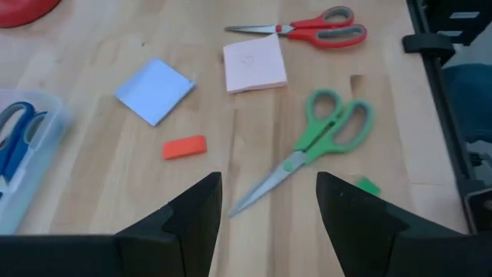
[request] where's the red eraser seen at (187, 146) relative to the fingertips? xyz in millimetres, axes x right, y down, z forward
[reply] (-79, -12, 174)
